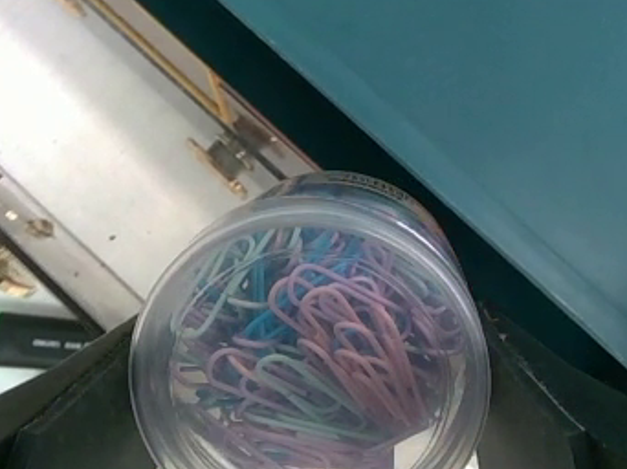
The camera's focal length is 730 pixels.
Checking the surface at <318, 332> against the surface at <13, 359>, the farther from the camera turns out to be the surface at <13, 359>.
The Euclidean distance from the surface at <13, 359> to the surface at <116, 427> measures 279 millimetres.
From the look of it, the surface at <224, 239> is 120 millimetres from the camera.
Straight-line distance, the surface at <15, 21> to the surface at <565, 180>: 339 millimetres.
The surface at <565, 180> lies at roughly 156 millimetres from the camera.
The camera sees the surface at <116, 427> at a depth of 112 millimetres.
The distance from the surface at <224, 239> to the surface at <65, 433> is 40 millimetres.
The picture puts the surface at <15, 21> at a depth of 396 millimetres.
